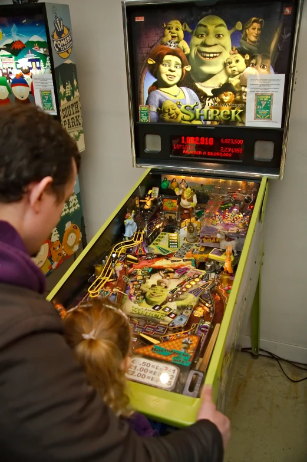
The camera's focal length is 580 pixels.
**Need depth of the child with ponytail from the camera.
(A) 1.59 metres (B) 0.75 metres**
A

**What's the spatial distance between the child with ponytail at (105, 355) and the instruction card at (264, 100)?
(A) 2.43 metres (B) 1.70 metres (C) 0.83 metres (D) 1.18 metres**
D

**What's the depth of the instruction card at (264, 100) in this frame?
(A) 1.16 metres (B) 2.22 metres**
B

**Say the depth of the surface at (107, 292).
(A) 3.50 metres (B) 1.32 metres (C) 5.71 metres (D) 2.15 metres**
D

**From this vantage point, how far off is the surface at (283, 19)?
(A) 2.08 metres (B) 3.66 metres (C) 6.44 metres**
A

